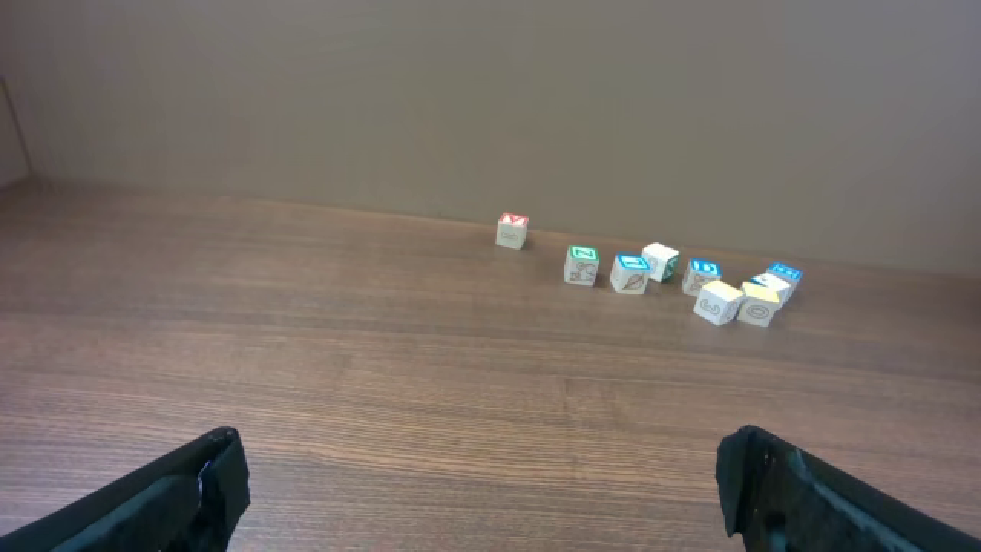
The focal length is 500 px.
With the gripper as reference, the cube at column 580, row 255 sits to the right.
For the fingertips to be even with the cube at column 580, row 255, the arm must advance 16 inches.
